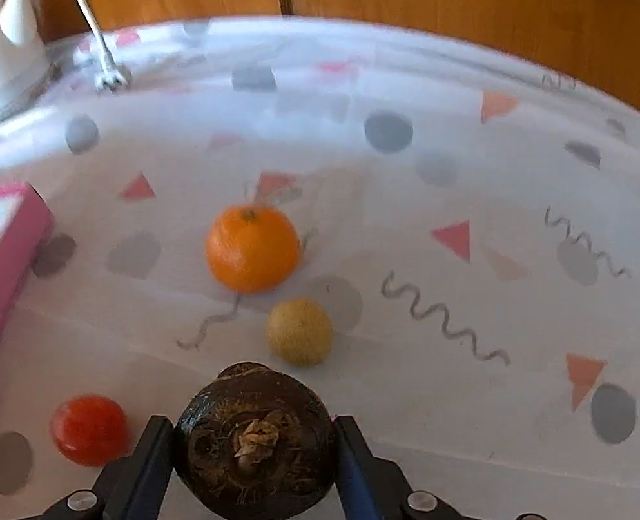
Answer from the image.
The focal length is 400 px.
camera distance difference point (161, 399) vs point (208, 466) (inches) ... 2.2
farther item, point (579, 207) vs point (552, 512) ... point (579, 207)
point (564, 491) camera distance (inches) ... 4.9
